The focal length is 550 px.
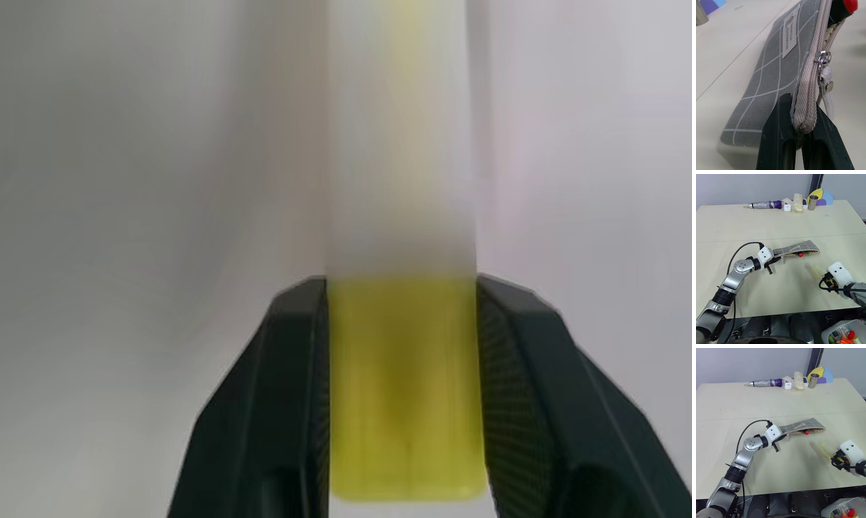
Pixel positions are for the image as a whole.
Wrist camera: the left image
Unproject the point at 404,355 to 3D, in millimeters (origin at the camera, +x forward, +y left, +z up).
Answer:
(85, -9, -15)

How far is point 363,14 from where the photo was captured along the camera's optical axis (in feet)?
0.299

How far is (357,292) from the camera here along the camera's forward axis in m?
0.087

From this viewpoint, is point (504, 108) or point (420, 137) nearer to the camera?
point (420, 137)

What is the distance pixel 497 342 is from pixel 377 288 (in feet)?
0.066

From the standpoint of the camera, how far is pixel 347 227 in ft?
0.290

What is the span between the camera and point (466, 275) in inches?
3.43

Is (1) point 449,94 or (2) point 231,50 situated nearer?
(1) point 449,94

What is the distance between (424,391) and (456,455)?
0.011 metres

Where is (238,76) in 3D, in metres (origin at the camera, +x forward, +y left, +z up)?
(0.125, 0.025, 0.042)

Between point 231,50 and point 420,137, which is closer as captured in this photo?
point 420,137

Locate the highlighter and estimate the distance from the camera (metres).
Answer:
[399, 187], 0.088 metres

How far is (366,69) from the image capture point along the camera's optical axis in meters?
0.090

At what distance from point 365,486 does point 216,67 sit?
0.312ft

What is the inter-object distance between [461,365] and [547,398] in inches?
0.89

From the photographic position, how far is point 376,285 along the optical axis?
0.087 metres

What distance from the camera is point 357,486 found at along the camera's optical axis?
85 mm

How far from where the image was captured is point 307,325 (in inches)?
2.92
